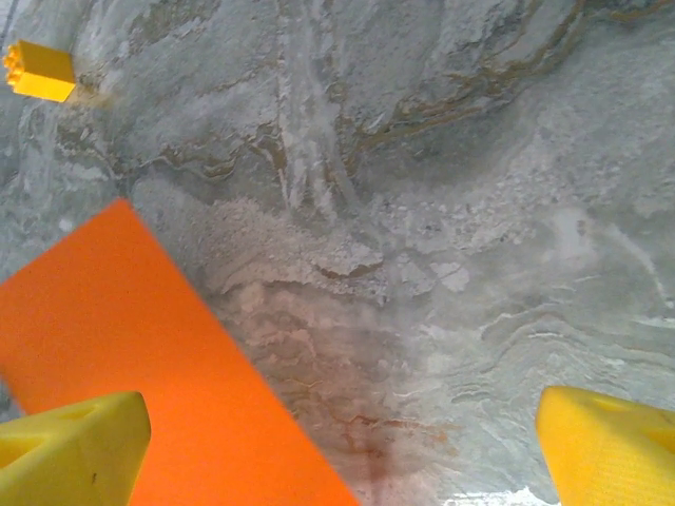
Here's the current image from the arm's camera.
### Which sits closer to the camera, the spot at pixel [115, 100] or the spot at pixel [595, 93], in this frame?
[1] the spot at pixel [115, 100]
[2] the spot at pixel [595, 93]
2

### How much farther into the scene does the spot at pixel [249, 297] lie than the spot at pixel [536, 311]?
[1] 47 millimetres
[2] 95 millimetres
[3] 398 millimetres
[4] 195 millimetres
2

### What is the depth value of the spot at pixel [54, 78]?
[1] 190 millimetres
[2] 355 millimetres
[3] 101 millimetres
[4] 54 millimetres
2

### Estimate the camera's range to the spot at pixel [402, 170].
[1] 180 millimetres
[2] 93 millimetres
1

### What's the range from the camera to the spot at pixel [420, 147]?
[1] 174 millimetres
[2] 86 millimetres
1

